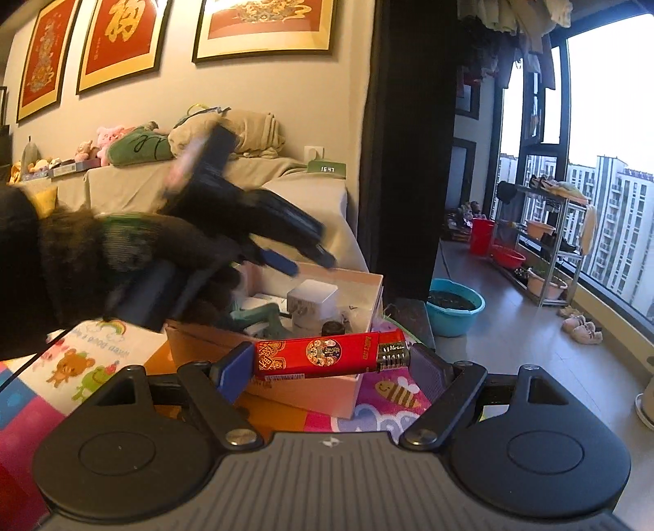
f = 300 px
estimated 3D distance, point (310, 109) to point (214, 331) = 126.8 cm
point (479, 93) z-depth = 289.9 cm
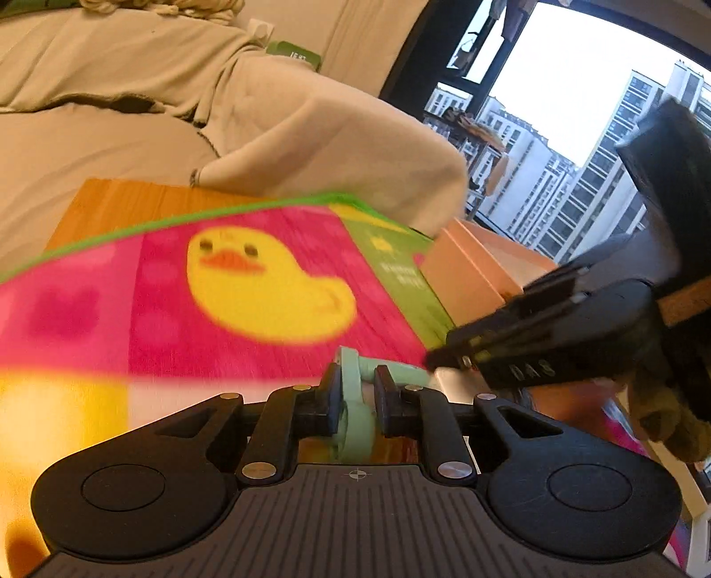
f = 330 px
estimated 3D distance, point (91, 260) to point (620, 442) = 49.2 cm
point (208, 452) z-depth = 6.3 cm
